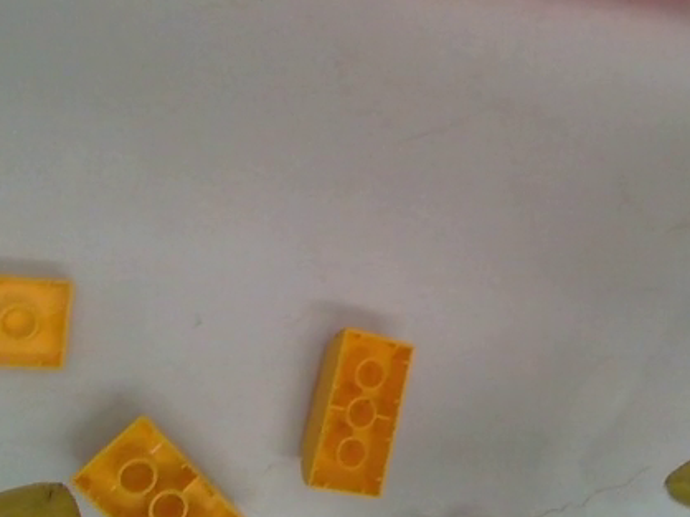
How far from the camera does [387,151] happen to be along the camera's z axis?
29.7 centimetres

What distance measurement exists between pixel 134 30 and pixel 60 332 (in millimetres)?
121

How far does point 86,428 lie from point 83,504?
0.027 metres

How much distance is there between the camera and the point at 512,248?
0.316 metres

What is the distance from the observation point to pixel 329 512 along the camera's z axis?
0.895 ft

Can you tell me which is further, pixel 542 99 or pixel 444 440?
pixel 542 99

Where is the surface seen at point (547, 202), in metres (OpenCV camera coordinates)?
(0.103, -0.029, 0.325)

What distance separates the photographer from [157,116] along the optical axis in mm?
265

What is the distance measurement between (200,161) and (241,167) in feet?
0.055

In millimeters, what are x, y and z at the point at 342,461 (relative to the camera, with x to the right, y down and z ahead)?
(-1, 80, 256)

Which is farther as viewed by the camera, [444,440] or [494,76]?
[494,76]

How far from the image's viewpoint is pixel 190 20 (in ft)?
0.894

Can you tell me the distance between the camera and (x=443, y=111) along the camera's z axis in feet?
1.015

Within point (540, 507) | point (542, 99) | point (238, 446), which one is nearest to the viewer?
point (238, 446)

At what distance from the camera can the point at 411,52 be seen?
0.307 m

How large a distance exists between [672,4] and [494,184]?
173 mm

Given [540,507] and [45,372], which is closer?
[45,372]

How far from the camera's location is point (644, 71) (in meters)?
0.357

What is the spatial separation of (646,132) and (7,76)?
1.020 feet

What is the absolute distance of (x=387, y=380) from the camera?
0.267 metres

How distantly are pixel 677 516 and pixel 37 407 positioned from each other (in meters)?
0.320

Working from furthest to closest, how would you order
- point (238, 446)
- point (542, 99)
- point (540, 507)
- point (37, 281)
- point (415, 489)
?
point (542, 99) → point (540, 507) → point (415, 489) → point (238, 446) → point (37, 281)

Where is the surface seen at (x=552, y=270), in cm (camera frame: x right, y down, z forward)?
(10.5, 0.6, 32.2)
